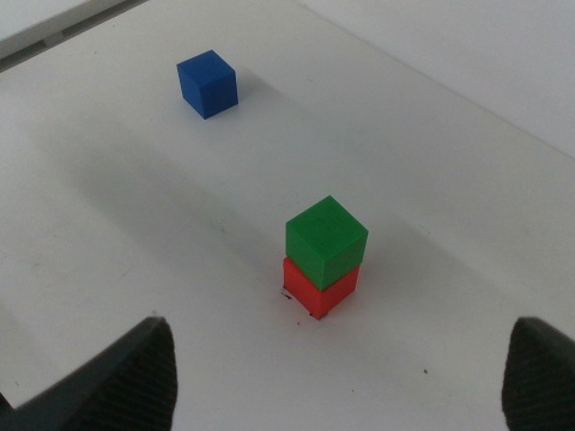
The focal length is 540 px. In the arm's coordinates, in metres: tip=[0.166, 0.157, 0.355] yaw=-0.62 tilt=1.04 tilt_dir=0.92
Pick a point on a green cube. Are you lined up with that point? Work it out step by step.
Green cube: pixel (326, 236)
Spot straight below the gripper: below the image
Gap right in the image ≈ 0.018 m
Gap up in the image ≈ 0.213 m
Image right, in the arm's axes = (cos(yaw), sin(yaw)) = (cos(-0.62), sin(-0.62)) = (0.814, -0.581)
Image up, in the arm's axes = (-sin(yaw), cos(yaw)) = (0.581, 0.814)
Move = gap right × image right + gap up × image up = 0.018 × (0.814, -0.581) + 0.213 × (0.581, 0.814) = (0.138, 0.163) m
New position = tip + move = (0.166, 0.157) + (0.138, 0.163) = (0.304, 0.320) m
Distance to move = √(0.138² + 0.163²) = 0.214 m
Lined up (within 0.02 m)? 0.214 ≥ 0.02, so no
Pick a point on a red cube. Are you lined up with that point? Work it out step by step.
Red cube: pixel (320, 290)
Spot straight below the gripper: below the image
Gap right in the image ≈ 0.016 m
Gap up in the image ≈ 0.194 m
Image right, in the arm's axes = (cos(yaw), sin(yaw)) = (cos(-0.62), sin(-0.62)) = (0.814, -0.581)
Image up, in the arm's axes = (-sin(yaw), cos(yaw)) = (0.581, 0.814)
Move = gap right × image right + gap up × image up = 0.016 × (0.814, -0.581) + 0.194 × (0.581, 0.814) = (0.126, 0.149) m
New position = tip + move = (0.166, 0.157) + (0.126, 0.149) = (0.292, 0.306) m
Distance to move = √(0.126² + 0.149²) = 0.195 m
Lined up (within 0.02 m)? 0.195 ≥ 0.02, so no
